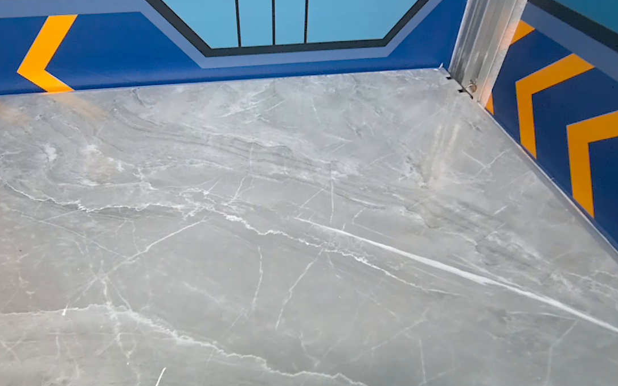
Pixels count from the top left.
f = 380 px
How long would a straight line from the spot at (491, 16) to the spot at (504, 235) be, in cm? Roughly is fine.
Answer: 28 cm
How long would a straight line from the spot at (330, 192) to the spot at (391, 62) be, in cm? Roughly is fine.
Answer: 26 cm
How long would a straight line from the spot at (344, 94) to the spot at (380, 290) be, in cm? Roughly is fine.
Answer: 22 cm
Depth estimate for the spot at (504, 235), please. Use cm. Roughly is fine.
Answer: 26 cm
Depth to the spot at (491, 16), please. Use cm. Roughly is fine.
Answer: 44 cm
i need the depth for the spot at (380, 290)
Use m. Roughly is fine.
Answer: 0.22 m
